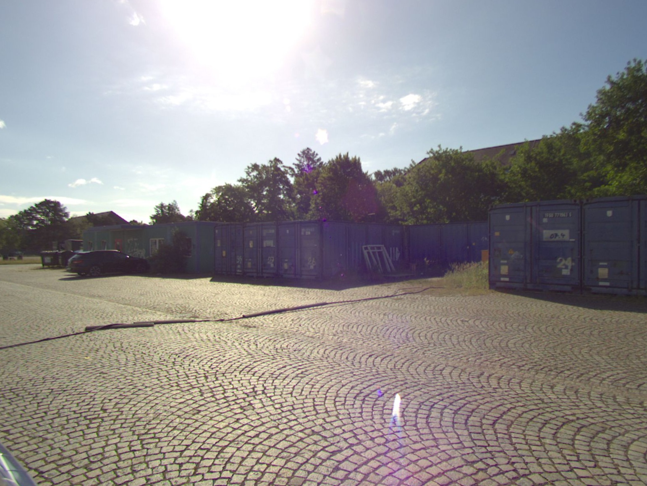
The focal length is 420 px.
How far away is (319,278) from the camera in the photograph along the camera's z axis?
17.6 m

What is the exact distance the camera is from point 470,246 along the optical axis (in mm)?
20546

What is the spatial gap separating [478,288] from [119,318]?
33.3 feet

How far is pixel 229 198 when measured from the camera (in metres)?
55.1

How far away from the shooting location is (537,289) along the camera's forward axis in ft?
39.4

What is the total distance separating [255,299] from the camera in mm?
12736

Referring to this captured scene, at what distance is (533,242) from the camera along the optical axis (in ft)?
39.5

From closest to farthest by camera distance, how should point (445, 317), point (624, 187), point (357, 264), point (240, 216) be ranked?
1. point (445, 317)
2. point (357, 264)
3. point (624, 187)
4. point (240, 216)

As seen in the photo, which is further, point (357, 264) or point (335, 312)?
point (357, 264)

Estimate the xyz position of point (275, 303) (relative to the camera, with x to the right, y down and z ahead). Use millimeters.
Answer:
(-1335, 1644, 11674)

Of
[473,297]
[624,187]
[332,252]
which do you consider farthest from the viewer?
[624,187]

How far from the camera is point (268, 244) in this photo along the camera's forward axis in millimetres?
19580

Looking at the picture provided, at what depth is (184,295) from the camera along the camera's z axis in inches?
566

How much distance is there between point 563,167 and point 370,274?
71.2ft

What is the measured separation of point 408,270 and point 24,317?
1621 cm

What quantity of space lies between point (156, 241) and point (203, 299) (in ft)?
52.1

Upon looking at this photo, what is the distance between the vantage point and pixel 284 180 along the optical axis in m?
55.2

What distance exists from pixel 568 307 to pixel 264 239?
13431 millimetres

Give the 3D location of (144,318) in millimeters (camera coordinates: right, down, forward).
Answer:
(-4175, 1717, 9811)

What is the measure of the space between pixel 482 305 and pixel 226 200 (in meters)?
51.2

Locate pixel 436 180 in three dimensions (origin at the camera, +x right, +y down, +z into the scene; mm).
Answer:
(9023, -4838, 33199)

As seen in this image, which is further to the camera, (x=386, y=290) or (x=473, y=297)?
(x=386, y=290)

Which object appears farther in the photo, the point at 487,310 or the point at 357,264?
the point at 357,264
